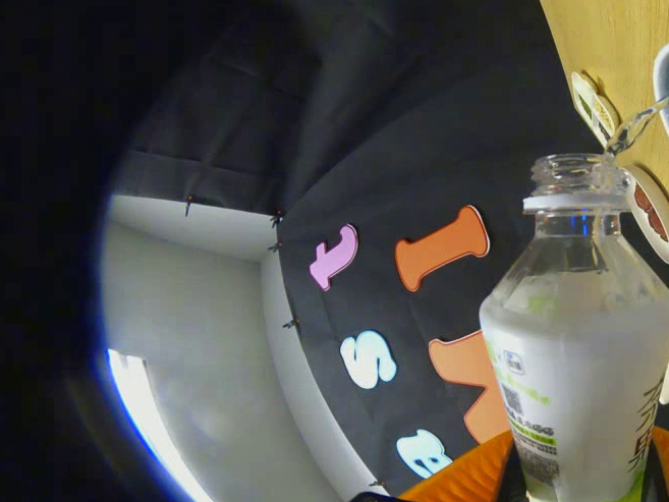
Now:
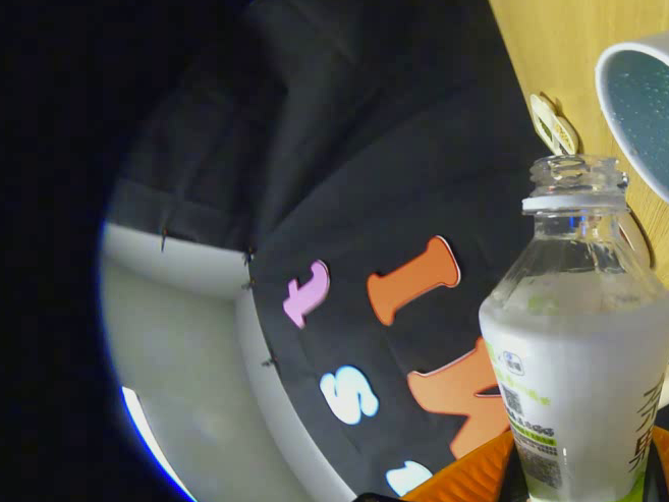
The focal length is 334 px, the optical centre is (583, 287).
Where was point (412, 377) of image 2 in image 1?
[433, 344]
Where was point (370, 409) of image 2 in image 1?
[387, 375]
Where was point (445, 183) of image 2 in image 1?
[481, 154]
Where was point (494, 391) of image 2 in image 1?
hidden
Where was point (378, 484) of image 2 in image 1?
[388, 451]
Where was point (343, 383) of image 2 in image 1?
[363, 347]
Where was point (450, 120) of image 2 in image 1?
[490, 91]
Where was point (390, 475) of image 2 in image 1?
[401, 443]
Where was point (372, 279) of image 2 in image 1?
[401, 245]
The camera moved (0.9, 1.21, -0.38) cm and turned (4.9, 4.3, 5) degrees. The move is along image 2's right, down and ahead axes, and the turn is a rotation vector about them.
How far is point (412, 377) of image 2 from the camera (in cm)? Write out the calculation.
Match in image 1: (433, 344)
Lens distortion: too large to triangulate
Depth by eye ≈ 75.7 cm
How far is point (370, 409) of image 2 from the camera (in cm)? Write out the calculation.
Match in image 1: (387, 375)
Lens distortion: too large to triangulate
Depth by eye ≈ 78.1 cm
